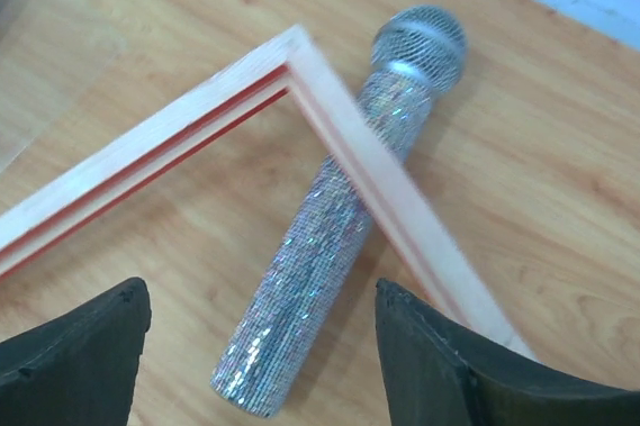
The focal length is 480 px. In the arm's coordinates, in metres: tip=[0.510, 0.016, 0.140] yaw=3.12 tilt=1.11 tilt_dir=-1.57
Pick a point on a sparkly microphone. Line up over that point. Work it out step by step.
Sparkly microphone: pixel (420, 50)
Going straight down, the gripper lands at: (273, 312)
Offset right in the image ≈ 0.075 m
Offset up in the image ≈ 0.131 m
Image right, in the arm's axes = (cos(yaw), sin(yaw)) = (cos(3.12), sin(3.12)) = (-1.000, 0.022)
Image up, in the arm's axes = (-sin(yaw), cos(yaw)) = (-0.022, -1.000)
Move = offset right × image right + offset up × image up = 0.075 × (-1.000, 0.022) + 0.131 × (-0.022, -1.000) = (-0.078, -0.129) m
Goal = tip + move = (0.510, 0.016) + (-0.078, -0.129) = (0.432, -0.113) m
Length of the move = √((-0.078)² + (-0.129)²) = 0.151 m
Lined up before moving (within 0.02 m)? 0.151 ≥ 0.02, so no
